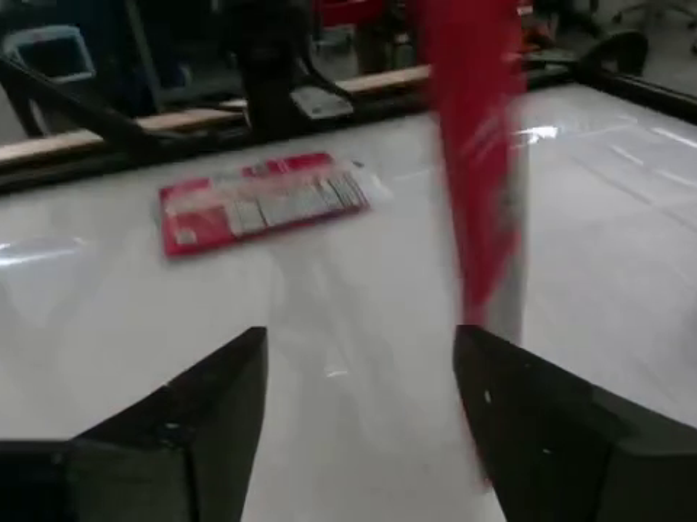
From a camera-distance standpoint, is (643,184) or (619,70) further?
(619,70)

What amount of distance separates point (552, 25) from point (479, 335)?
3288mm

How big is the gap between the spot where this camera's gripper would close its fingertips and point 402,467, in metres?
0.112

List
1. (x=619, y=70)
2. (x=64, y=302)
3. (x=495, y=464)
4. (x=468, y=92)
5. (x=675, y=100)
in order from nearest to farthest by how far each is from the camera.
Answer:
(x=495, y=464), (x=468, y=92), (x=64, y=302), (x=675, y=100), (x=619, y=70)

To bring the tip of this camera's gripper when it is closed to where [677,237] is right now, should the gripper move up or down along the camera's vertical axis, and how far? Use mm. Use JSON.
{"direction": "up", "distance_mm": 34}

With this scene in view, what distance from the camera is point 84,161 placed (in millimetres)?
455

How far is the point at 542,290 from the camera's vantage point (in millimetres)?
278

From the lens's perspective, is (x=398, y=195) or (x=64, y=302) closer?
(x=64, y=302)

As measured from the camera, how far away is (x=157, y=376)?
9.56 inches

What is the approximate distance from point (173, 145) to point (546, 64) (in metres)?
0.439

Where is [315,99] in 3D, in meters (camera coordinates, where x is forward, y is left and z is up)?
(0.505, 0.036, 0.174)

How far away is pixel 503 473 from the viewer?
8.6 cm

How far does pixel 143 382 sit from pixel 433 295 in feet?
0.553

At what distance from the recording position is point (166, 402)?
0.066 metres

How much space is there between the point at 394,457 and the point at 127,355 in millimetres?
157

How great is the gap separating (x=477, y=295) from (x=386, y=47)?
2628 mm

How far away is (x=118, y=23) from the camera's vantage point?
83.24 inches

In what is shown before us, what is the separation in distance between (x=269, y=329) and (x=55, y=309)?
0.147 m

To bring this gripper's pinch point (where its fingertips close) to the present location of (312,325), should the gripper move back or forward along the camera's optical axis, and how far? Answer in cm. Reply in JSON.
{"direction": "forward", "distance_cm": 15.7}

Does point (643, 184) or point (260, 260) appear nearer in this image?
point (260, 260)

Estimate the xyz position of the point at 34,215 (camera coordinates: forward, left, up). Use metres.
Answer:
(0.398, 0.281, 0.041)

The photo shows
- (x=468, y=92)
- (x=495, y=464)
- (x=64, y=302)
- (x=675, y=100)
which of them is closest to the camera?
(x=495, y=464)

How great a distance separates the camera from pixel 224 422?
0.070 metres

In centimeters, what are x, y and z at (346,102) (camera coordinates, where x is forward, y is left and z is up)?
(51.3, 0.3, 17.3)

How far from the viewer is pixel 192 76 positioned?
270.7 cm

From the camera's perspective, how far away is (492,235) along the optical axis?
12.7 centimetres

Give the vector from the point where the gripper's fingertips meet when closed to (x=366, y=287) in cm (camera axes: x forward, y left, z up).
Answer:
(18.1, -0.8, 0.3)
